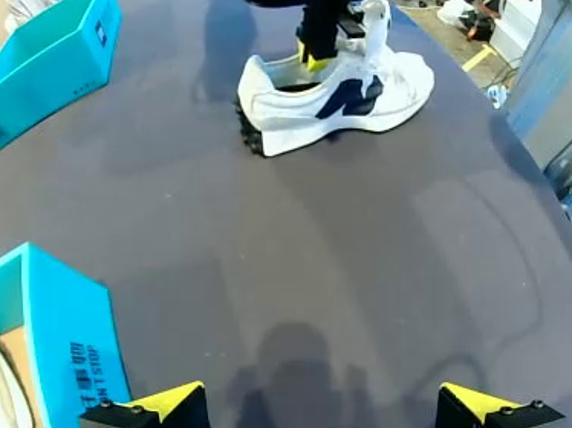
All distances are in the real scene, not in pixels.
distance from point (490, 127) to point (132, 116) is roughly 574 mm
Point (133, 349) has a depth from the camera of 305 mm.
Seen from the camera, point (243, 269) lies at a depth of 343 mm.
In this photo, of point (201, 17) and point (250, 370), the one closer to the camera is point (250, 370).
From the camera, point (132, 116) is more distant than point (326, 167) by 68 mm.
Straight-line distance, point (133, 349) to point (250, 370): 134 mm.
